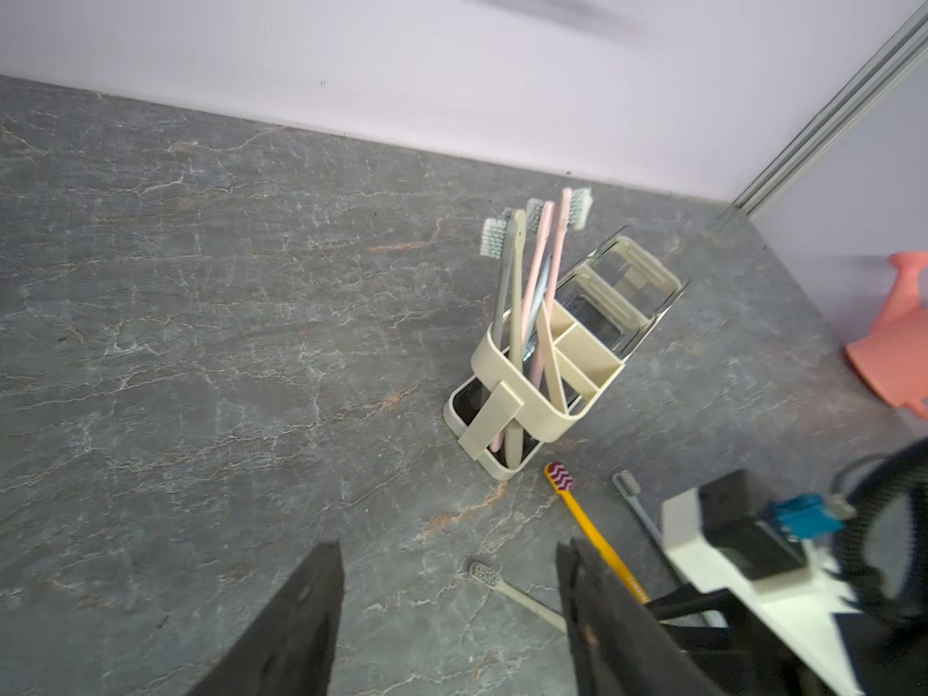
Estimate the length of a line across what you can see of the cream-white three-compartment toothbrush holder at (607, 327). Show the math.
Physical size ≈ 25.2 cm
Edge pixels: (459, 441), (660, 263)
Size in pixels = √((660 - 459)² + (441 - 263)²) = 268 px
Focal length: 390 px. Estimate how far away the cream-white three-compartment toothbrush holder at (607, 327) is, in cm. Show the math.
Depth = focal length × physical size / size in pixels = 390 × 25.2 / 268 = 36.7 cm
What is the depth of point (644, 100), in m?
0.584
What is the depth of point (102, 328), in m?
0.302
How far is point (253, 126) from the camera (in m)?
0.475
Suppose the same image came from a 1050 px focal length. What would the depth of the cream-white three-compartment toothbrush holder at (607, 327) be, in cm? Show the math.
Depth = focal length × physical size / size in pixels = 1050 × 25.2 / 268 = 98.7 cm
